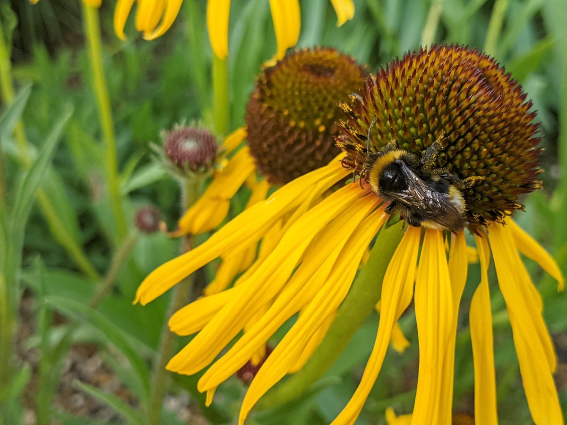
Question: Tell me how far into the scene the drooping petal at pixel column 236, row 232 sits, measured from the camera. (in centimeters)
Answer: 11.2 cm

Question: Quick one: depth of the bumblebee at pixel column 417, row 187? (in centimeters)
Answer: 10.7 cm

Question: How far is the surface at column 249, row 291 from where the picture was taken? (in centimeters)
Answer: 10.4 cm

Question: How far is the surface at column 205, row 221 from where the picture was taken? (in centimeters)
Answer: 13.0 cm

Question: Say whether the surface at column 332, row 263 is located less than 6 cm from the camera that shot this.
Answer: no

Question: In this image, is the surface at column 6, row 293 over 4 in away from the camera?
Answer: yes

